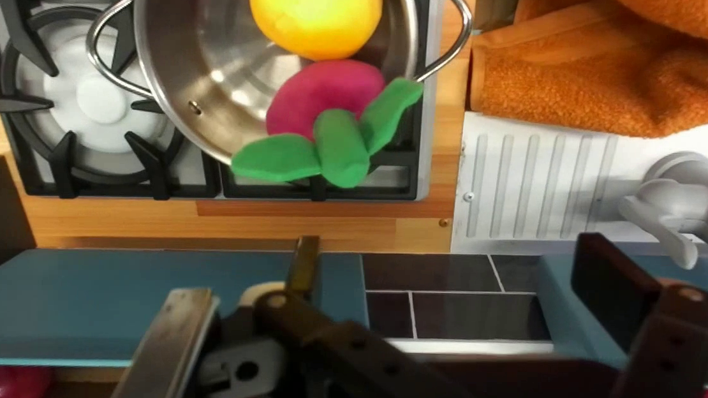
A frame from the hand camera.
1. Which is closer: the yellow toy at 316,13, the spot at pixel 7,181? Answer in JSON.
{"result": "yellow toy at 316,13"}
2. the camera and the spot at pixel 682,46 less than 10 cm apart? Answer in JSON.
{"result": false}
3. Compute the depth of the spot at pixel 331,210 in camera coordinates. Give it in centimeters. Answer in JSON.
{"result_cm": 34.5}
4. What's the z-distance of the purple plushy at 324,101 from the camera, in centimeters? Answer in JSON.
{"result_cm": 21.7}
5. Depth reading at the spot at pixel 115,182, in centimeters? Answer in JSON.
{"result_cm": 33.0}
